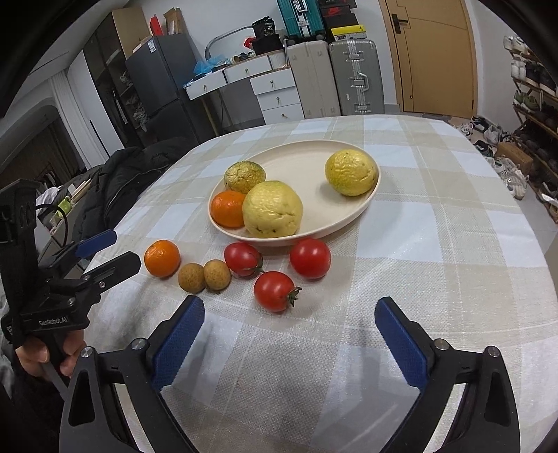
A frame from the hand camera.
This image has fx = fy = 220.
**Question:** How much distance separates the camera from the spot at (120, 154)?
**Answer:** about 615mm

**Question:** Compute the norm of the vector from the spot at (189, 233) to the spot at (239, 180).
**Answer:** about 98mm

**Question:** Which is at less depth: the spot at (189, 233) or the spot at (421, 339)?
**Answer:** the spot at (421, 339)

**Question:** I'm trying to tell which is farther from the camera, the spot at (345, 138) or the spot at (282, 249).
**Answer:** the spot at (345, 138)

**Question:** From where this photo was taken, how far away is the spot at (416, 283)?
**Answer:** about 144mm

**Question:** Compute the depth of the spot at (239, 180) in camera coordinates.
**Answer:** about 244mm

